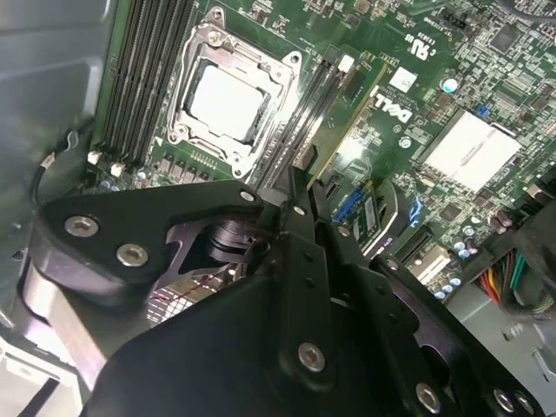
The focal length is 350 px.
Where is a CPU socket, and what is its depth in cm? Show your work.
Location: (232, 93)
Edge pixels: (199, 147), (254, 47)
Span in pixels = √((254 − 199)² + (147 − 47)²) = 114 px
True span ≈ 8.2 cm
Depth = focal length × true span / span in pixels = 350 × 8.2 / 114 = 25.2 cm
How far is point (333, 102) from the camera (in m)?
0.228
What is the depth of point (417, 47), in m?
0.206
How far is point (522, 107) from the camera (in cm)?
21.3
